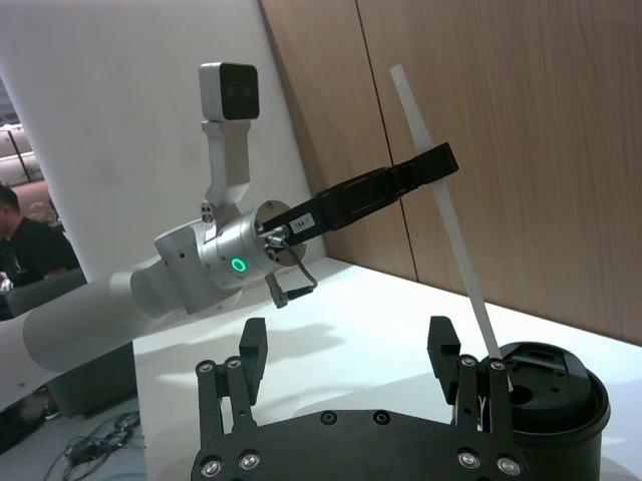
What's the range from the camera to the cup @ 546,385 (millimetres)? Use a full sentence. Measured from the camera, the cup @ 546,385 is 258 mm away.
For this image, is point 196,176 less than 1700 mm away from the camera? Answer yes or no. Yes.
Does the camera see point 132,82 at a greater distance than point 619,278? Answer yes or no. Yes.
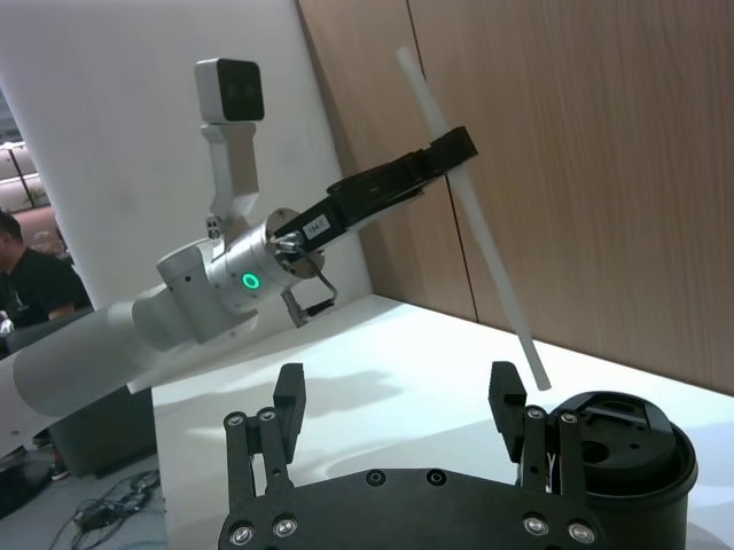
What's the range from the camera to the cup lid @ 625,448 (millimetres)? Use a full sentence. Measured from the camera, the cup lid @ 625,448 is 252 mm away.
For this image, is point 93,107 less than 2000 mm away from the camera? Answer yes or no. Yes.
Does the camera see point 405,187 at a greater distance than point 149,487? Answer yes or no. No.
